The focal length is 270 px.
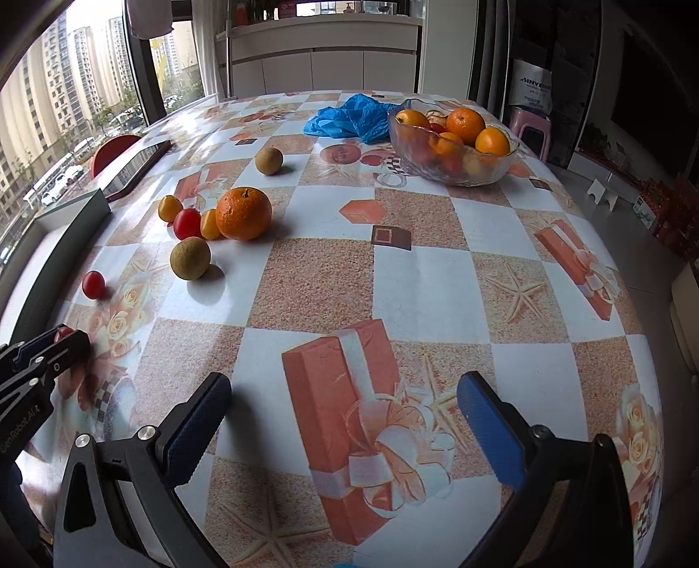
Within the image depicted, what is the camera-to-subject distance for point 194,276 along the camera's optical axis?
0.471 ft

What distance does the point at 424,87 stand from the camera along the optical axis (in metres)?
1.030

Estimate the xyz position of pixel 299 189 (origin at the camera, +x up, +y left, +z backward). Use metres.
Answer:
(0.089, 0.035, -0.204)

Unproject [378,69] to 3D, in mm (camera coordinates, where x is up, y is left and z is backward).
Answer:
(1244, -195, -1056)

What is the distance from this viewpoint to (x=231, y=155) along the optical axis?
25.9 centimetres

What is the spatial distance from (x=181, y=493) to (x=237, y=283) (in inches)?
4.66

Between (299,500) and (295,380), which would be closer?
(299,500)

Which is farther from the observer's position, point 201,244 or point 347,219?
point 347,219

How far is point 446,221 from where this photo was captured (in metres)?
0.180

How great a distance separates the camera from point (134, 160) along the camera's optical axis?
0.977 feet

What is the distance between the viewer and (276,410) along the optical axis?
4.23 inches

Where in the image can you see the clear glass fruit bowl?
[455,171]

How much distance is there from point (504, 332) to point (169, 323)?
0.190 metres

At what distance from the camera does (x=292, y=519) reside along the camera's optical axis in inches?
3.14

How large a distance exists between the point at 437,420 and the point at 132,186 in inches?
15.80

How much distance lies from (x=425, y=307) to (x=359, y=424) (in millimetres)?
69

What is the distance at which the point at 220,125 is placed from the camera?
13.85 inches

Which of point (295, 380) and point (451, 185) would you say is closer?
point (295, 380)
